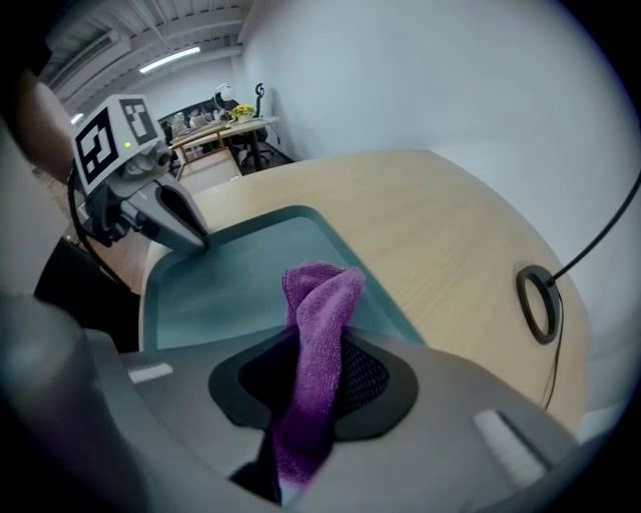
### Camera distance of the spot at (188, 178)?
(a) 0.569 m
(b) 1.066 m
a

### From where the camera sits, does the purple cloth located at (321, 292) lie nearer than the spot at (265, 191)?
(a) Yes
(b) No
a

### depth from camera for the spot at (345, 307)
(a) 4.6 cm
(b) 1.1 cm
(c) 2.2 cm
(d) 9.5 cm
d

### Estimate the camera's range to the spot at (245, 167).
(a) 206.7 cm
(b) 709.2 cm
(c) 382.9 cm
a

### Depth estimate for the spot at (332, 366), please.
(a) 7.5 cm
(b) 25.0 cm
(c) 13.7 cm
a

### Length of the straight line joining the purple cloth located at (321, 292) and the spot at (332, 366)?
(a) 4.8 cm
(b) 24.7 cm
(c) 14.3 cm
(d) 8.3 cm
a

